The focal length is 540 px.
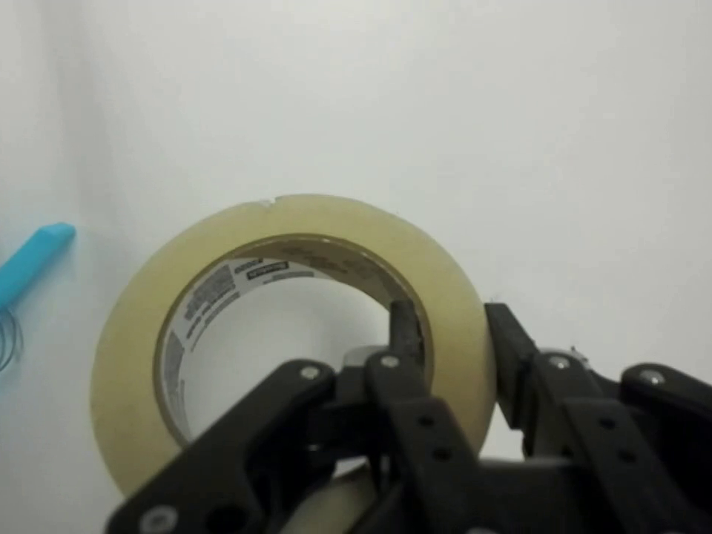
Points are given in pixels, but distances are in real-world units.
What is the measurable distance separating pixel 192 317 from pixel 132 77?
0.395 feet

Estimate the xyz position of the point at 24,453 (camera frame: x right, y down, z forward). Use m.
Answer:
(-0.157, 0.089, 0.255)

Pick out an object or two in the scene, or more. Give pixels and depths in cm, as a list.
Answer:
- masking tape (123,364): 14.9 cm

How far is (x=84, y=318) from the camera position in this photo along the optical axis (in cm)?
24.6

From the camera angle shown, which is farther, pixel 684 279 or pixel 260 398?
pixel 684 279

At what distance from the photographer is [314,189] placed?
0.815 ft

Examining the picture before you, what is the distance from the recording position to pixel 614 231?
0.896ft

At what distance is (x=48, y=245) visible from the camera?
0.225 metres

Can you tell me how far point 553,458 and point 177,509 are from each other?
2.90 inches

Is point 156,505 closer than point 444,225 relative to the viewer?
Yes

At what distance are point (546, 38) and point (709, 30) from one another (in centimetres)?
8.1

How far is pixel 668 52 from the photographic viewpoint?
0.850 feet

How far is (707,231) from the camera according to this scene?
28.1 centimetres

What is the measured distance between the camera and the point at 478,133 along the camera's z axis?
0.253 m

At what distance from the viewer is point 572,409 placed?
0.338ft

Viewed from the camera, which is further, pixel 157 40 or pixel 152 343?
pixel 157 40

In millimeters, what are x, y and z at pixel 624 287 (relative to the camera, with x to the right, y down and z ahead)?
(137, 10, 280)

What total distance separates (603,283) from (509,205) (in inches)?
2.58
